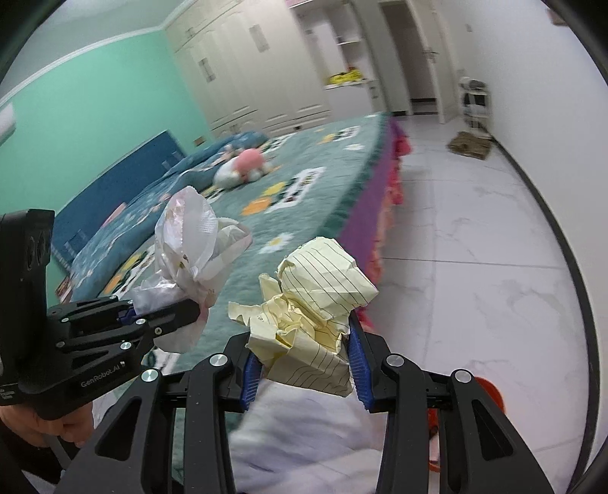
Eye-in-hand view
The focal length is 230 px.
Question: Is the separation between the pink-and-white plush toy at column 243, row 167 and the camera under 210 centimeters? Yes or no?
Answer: yes

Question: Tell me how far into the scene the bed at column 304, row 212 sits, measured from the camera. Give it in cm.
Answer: about 54.2 centimeters

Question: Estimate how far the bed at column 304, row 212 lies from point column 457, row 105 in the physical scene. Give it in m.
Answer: about 3.667 meters

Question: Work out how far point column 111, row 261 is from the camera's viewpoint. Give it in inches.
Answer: about 32.3 inches

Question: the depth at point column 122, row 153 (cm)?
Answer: about 171.8 centimeters

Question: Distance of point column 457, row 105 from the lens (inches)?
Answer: about 93.8 inches

